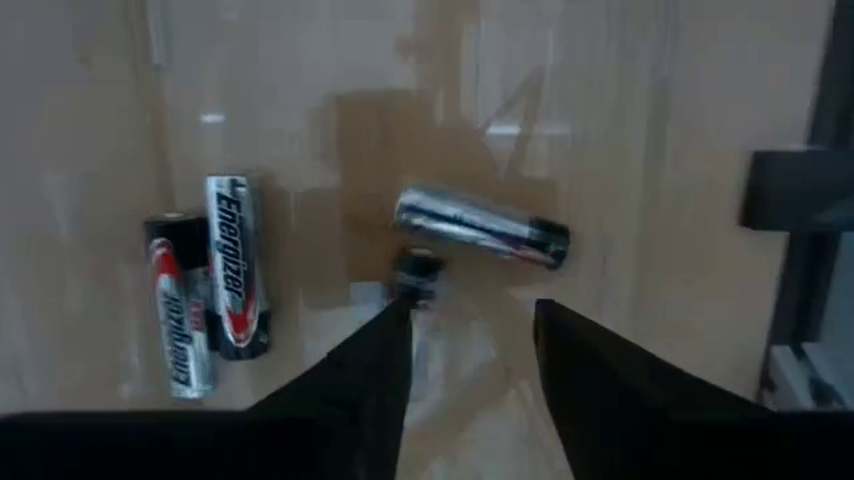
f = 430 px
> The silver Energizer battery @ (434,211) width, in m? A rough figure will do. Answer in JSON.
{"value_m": 0.01}
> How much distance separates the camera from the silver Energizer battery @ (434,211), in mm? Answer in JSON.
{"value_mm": 121}
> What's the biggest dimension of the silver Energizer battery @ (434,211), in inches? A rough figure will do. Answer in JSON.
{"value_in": 2}
